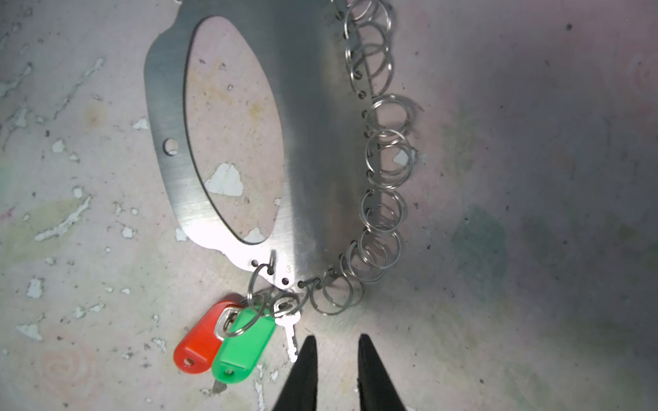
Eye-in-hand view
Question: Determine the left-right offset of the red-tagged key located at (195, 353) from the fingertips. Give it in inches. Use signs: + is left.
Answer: 3.0

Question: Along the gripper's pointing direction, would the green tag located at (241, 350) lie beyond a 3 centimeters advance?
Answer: No.

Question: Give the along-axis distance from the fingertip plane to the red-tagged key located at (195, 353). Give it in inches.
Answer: 0.9

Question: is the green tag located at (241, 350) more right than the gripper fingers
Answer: No.

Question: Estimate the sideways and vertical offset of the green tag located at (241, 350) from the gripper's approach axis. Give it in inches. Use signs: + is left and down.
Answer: (1.9, 1.1)

